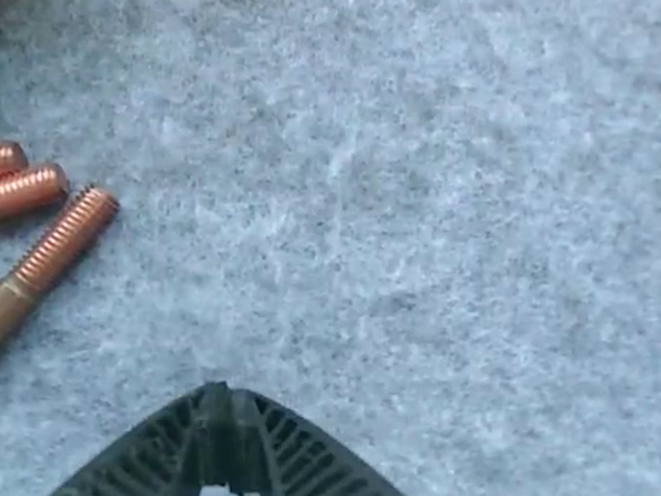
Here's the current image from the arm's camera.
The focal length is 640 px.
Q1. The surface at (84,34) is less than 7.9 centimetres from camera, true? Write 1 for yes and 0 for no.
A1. 0

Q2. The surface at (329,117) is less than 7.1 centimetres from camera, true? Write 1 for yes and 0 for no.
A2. 0

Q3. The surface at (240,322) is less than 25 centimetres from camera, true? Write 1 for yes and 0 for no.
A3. 1

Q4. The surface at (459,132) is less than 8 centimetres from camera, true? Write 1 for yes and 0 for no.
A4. 0

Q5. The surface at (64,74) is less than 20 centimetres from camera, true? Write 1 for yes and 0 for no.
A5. 1

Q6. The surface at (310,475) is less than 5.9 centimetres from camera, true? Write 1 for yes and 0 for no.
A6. 0

